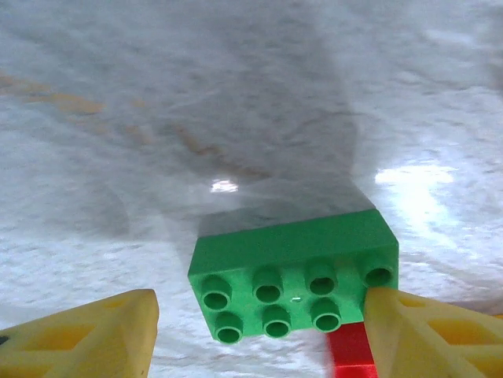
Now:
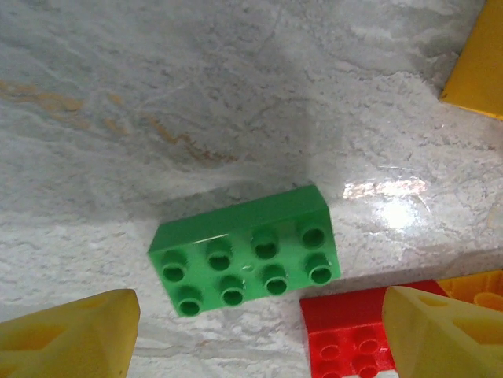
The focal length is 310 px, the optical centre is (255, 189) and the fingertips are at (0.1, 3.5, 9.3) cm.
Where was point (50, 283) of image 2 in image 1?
[63, 289]
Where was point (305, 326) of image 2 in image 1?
[329, 350]
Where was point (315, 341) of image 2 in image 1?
[343, 373]
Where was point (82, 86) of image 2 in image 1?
[100, 86]
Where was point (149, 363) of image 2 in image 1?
[162, 370]
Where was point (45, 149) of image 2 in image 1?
[59, 154]
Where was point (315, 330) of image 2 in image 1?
[345, 363]
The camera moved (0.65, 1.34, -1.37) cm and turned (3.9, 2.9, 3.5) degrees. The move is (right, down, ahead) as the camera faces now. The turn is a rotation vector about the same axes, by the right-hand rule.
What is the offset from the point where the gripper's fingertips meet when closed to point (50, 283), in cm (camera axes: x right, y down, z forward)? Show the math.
In image 1: (63, 289)
Lens distortion: small
Without the rotation = (63, 289) rotated by (-3.9, -2.9, -3.5) degrees = (43, 330)
Parallax in y = 330 − 283 = 47 px
Pixels from centre = 330 − 189 = 141 px
Depth = (focal length × move down − pixels from centre × move ahead) / parallax = (310 × 1.34 − 141 × (-1.37)) / 47 = (415.4 − (-193.17)) / 47 = 608.57 / 47 = 12.9 cm
Right of the camera ≈ -8.7 cm
Down from the camera ≈ 4.0 cm
Offset = (right, down, depth) − fingertips = (-8.7, 4.0, 12.9) − (0.1, 3.5, 9.3) = (-8.8, 0.5, 3.6) cm
Between the fingers? no
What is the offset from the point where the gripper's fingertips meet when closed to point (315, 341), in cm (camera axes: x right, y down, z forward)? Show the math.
In image 1: (343, 373)
Lens distortion: small
Without the rotation = (343, 373) rotated by (-3.9, -2.9, -3.5) degrees = (342, 394)
Parallax in y = 394 − 341 = 53 px
Pixels from centre = 394 − 189 = 205 px
Depth = (focal length × move down − pixels from centre × move ahead) / parallax = (310 × 1.34 − 205 × (-1.37)) / 53 = (415.4 − (-280.85)) / 53 = 696.25 / 53 = 13.1 cm
Right of the camera = (x − centre x) × depth / focal length = (315 − 255) × 13.1 / 310 = 2.5 cm
Down from the camera = (y − centre y) × depth / focal length = (341 − 189) × 13.1 / 310 = 6.4 cm
Offset = (right, down, depth) − fingertips = (2.5, 6.4, 13.1) − (0.1, 3.5, 9.3) = (2.4, 2.9, 3.8) cm
Between the fingers? no
